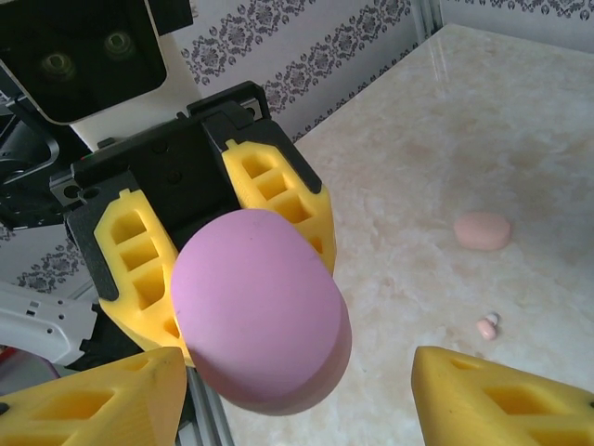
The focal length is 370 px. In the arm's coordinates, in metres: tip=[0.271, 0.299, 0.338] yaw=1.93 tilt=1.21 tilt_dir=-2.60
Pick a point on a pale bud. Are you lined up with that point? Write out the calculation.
Pale bud: at (487, 325)
Where the gripper would land if it went straight down: (299, 365)
Error right in the picture ≈ 0.066 m
Error up in the picture ≈ 0.130 m
Picture right, in the arm's axes = (cos(yaw), sin(yaw)) = (cos(1.93), sin(1.93)) = (-0.352, 0.936)
Picture up, in the arm's axes = (-sin(yaw), cos(yaw)) = (-0.936, -0.352)
Move = error right × picture right + error up × picture up = 0.066 × (-0.352, 0.936) + 0.130 × (-0.936, -0.352) = (-0.145, 0.016) m
Goal = tip + move = (0.271, 0.299) + (-0.145, 0.016) = (0.126, 0.315) m
Length of the move = √((-0.145)² + 0.016²) = 0.146 m
Lined up (within 0.02 m)? 0.146 ≥ 0.02, so no
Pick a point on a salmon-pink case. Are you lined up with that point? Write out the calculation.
Salmon-pink case: at (482, 230)
Where the gripper would land if it went straight down: (299, 365)
Error right in the picture ≈ 0.094 m
Error up in the picture ≈ 0.233 m
Picture right, in the arm's axes = (cos(yaw), sin(yaw)) = (cos(1.93), sin(1.93)) = (-0.352, 0.936)
Picture up, in the arm's axes = (-sin(yaw), cos(yaw)) = (-0.936, -0.352)
Move = error right × picture right + error up × picture up = 0.094 × (-0.352, 0.936) + 0.233 × (-0.936, -0.352) = (-0.251, 0.006) m
Goal = tip + move = (0.271, 0.299) + (-0.251, 0.006) = (0.020, 0.305) m
Length of the move = √((-0.251)² + 0.006²) = 0.251 m
Lined up (within 0.02 m)? 0.251 ≥ 0.02, so no
